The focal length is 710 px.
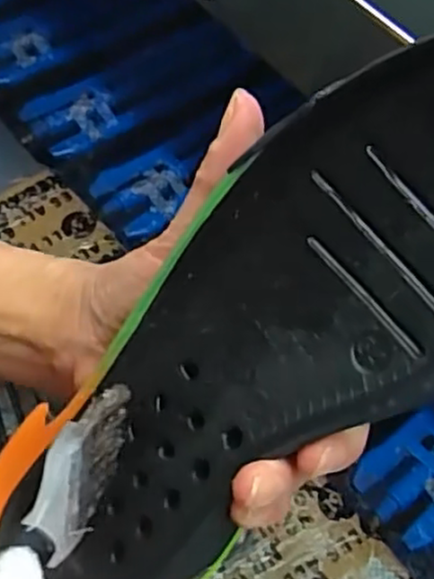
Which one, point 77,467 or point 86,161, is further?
point 86,161

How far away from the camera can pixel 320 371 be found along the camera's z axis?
0.712 feet

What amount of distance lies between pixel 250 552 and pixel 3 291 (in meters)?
0.364

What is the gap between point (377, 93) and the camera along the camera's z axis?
19.8 cm

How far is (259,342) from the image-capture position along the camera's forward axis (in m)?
0.230

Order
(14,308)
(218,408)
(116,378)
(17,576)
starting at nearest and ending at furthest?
(17,576)
(218,408)
(116,378)
(14,308)

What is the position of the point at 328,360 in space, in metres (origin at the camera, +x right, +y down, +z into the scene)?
(0.035, 0.022, 0.217)

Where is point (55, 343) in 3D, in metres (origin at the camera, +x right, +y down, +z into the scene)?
(-0.063, 0.021, 0.282)

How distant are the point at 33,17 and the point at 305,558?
75.5 centimetres

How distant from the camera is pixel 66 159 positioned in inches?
32.37

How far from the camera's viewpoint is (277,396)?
0.221 metres

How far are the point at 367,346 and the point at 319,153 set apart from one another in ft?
0.200

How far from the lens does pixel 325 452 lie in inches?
8.08

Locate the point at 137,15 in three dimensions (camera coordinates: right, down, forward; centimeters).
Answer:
(-10.3, -35.6, 93.6)

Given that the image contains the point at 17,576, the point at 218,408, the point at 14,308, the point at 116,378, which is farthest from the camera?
the point at 14,308

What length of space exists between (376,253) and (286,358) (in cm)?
4.4

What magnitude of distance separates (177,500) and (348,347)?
8.1 centimetres

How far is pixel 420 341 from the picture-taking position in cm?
19.9

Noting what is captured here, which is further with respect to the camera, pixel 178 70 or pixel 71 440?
pixel 178 70

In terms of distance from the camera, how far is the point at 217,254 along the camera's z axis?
240 millimetres

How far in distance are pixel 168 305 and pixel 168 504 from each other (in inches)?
2.68

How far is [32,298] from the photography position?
0.283m

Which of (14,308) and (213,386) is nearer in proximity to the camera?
(213,386)
